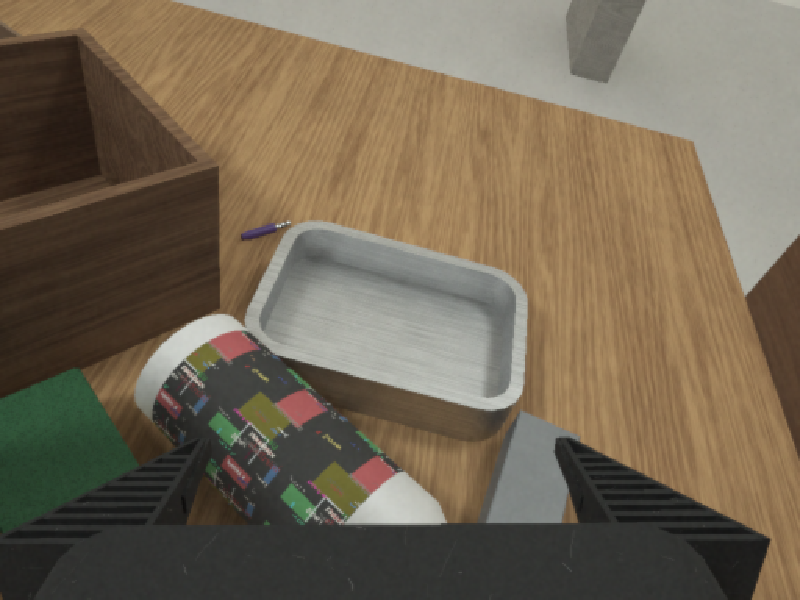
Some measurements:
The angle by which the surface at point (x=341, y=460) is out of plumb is 84°.
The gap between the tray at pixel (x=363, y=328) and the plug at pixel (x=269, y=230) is 0.031 metres.
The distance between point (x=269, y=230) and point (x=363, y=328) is 0.117 metres.
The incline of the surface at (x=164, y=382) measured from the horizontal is 48°.
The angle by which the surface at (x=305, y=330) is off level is 0°.
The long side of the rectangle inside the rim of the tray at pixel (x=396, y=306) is 0.159 metres.
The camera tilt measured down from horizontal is 46°.
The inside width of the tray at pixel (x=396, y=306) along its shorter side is 0.109 metres.
